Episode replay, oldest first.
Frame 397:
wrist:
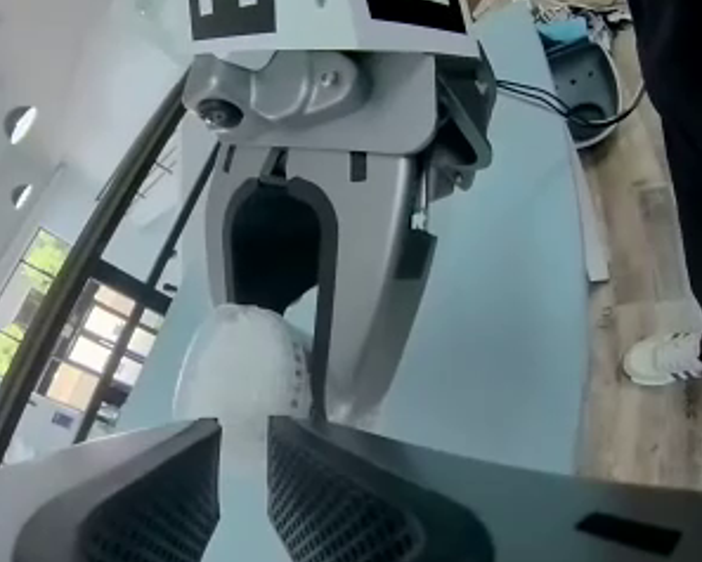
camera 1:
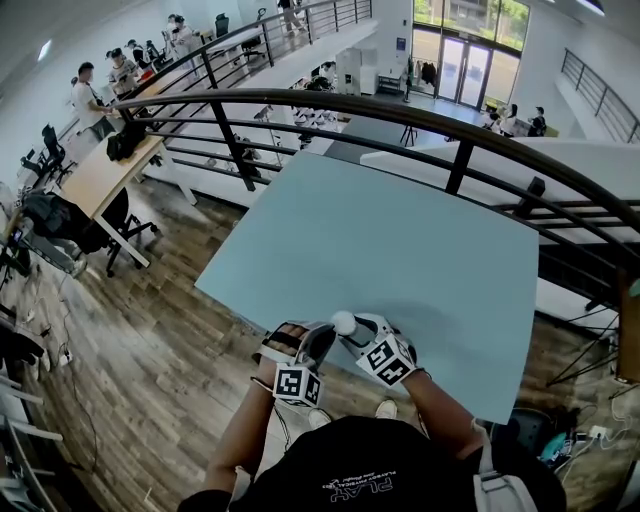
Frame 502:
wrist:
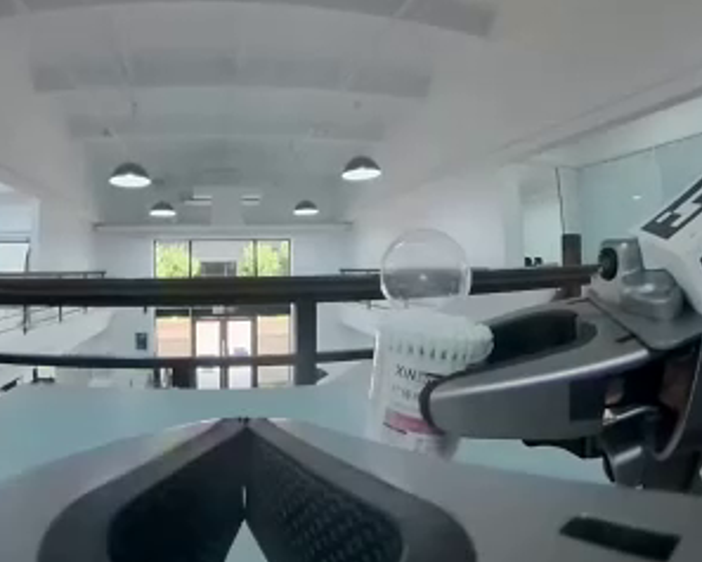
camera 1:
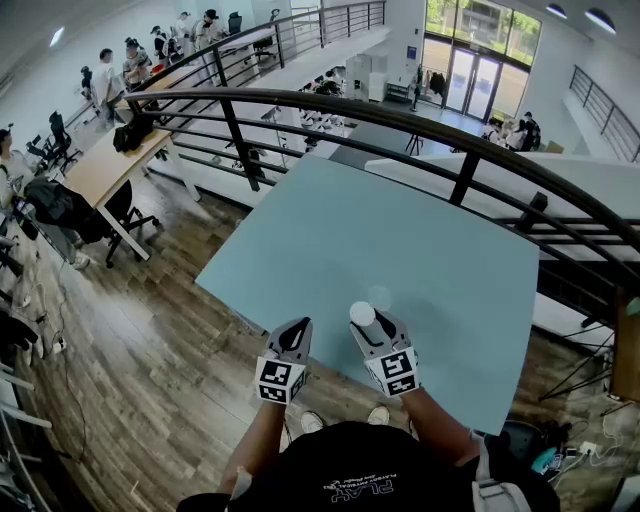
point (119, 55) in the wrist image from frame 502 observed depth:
118 inches
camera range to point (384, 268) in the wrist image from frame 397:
5 inches
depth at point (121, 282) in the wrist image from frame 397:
32 inches
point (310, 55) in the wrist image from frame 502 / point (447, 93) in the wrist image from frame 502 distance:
80 inches
